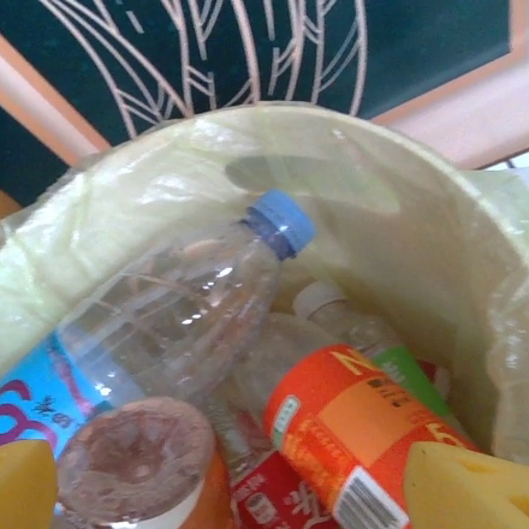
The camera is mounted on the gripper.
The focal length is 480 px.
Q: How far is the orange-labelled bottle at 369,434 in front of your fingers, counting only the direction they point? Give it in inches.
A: around 2.5 in
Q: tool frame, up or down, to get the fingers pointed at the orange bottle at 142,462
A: down
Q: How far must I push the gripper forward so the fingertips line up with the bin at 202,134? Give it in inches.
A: around 5.9 in
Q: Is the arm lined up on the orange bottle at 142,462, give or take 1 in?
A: no
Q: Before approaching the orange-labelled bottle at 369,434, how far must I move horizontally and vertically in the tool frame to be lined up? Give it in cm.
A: 5.2 cm right and 5.3 cm down
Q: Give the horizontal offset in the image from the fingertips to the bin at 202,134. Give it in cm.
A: 1.1 cm left
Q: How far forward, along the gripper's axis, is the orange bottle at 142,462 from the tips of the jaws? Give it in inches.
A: around 1.8 in
